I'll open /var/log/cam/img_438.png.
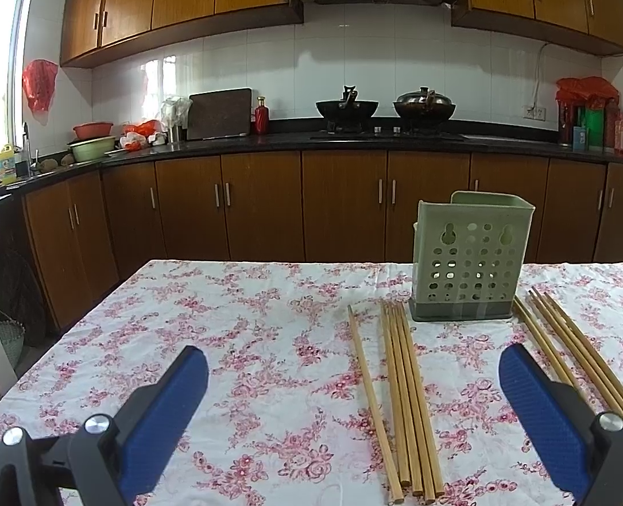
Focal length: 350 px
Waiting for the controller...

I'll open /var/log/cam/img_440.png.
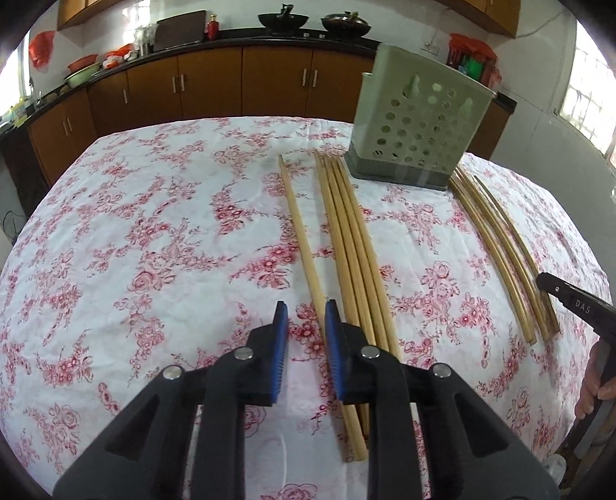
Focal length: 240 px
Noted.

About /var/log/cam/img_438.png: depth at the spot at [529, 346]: 33 cm
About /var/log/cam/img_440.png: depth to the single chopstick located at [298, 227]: 18 cm
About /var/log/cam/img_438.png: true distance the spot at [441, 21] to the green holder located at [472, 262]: 201 cm
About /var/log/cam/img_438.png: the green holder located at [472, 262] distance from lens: 37 cm
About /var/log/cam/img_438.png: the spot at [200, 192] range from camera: 166 cm
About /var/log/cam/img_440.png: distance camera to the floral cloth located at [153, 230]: 16 cm
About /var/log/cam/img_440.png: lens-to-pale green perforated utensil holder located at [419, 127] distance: 19 cm
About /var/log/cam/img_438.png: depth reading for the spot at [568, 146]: 161 cm
